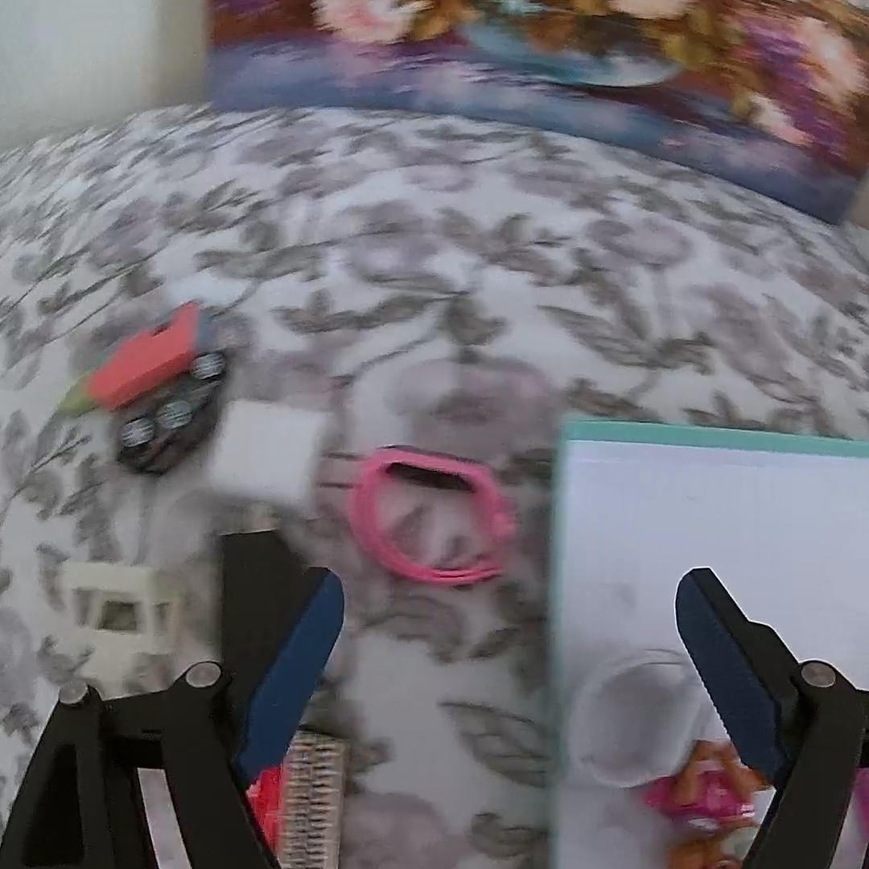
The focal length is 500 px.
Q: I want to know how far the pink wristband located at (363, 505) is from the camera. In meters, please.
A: 0.177 m
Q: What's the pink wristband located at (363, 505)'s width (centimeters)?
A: 6.2 cm
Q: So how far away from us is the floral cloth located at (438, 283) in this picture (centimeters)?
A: 24.5 cm
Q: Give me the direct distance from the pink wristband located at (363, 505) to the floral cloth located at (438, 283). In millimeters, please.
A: 127 mm
